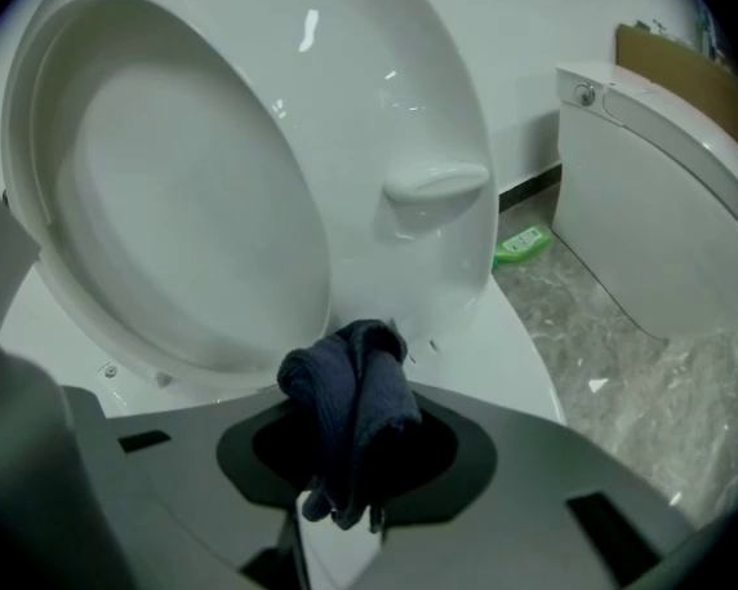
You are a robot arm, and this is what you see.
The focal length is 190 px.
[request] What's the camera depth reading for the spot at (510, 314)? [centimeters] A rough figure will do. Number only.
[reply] 17
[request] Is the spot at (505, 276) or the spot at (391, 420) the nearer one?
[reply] spot at (391, 420)
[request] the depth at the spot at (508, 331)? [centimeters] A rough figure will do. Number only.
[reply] 16
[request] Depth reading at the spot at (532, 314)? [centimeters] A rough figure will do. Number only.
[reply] 47
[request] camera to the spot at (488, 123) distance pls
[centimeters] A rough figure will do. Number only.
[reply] 36
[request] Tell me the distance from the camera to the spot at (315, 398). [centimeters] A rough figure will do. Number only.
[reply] 8
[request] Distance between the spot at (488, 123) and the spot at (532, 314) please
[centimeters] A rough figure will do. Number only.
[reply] 53
